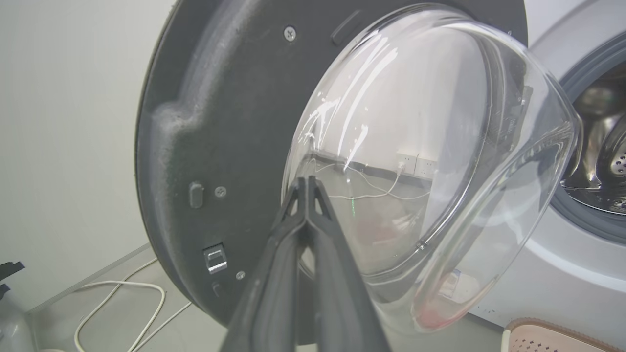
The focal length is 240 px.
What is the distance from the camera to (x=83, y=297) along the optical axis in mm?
717

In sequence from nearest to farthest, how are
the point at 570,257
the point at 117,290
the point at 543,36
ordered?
the point at 543,36, the point at 570,257, the point at 117,290

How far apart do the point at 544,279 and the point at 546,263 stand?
36 mm

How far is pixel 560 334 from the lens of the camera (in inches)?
15.77

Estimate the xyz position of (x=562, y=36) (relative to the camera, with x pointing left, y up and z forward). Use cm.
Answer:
(-36.2, 19.0, 32.0)

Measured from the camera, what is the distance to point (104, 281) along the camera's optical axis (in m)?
0.773

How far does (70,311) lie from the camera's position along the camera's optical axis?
671mm

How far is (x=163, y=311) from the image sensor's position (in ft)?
2.166

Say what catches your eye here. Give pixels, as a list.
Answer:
- bowl (430, 146)

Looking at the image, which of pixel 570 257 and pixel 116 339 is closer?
pixel 570 257

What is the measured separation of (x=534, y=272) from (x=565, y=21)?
426 millimetres

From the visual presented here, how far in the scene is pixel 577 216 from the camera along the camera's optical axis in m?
0.386

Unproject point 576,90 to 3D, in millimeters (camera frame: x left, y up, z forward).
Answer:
(-393, 116, 331)

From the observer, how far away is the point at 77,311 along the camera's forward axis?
669 mm

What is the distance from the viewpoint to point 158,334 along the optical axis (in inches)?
23.64

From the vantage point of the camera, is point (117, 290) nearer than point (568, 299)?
No

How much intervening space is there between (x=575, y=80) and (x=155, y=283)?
3.602 feet

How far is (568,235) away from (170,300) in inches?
37.18
